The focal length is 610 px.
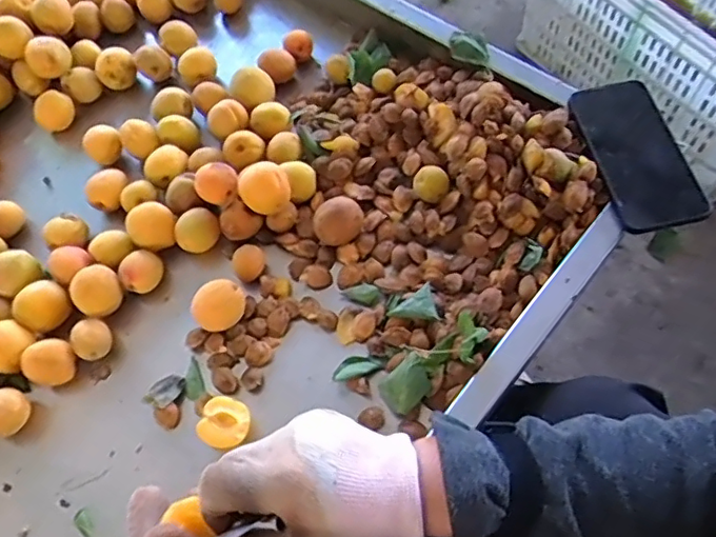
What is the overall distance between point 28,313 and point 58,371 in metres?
0.07

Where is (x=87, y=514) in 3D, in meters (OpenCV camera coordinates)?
(-0.229, 0.208, 0.516)

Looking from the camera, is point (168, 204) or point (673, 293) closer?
point (168, 204)

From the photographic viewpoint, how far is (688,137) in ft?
3.41

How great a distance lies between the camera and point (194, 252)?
610mm

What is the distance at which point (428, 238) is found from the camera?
1.967 feet

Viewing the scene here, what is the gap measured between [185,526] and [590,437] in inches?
9.58

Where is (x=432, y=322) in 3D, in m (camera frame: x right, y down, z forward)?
(0.067, 0.049, 0.542)

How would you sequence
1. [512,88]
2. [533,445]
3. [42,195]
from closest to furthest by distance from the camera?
[533,445] → [512,88] → [42,195]

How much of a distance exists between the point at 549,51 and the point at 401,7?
2.150 feet

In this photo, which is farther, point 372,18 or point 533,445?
point 372,18

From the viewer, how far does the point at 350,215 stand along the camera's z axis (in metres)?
0.59

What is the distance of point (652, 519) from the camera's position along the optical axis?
33.8 cm

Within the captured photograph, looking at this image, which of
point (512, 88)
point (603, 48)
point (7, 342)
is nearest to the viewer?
point (7, 342)

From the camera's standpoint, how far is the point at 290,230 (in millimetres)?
616

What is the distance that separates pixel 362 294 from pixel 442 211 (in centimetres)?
11.6

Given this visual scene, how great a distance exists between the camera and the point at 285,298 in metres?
0.58

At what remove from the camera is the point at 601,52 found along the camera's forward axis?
109.7cm

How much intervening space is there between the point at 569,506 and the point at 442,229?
12.01 inches

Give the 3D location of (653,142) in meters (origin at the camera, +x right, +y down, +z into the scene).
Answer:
(0.276, -0.118, 0.563)

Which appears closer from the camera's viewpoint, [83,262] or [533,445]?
[533,445]

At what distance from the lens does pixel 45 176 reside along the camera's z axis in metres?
0.70

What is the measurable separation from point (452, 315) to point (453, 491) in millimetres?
223
